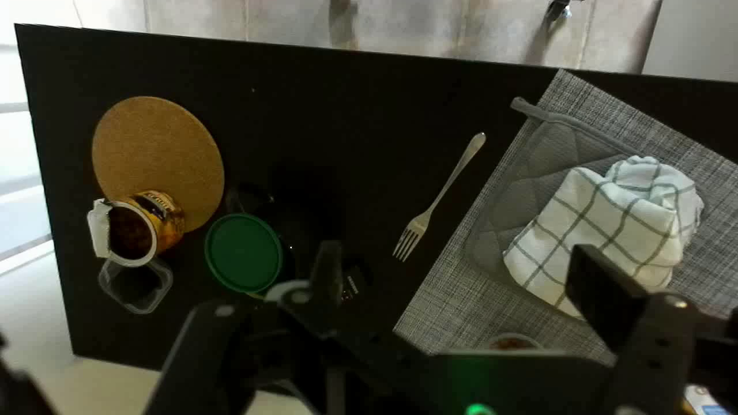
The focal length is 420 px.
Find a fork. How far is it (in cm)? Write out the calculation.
Position in the image: (432, 207)
Opposite edges: (396, 258), (480, 132)
Apparent size = sqrt((480 - 396)**2 + (258 - 132)**2) = 151 px
Physical size ~ 18.7 cm
Distance from the camera = focal length * physical size / apparent size = 420 * 18.7 / 151 = 52.0 cm
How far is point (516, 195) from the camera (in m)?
0.485
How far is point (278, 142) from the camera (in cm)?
52.3
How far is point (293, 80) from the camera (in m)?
0.495
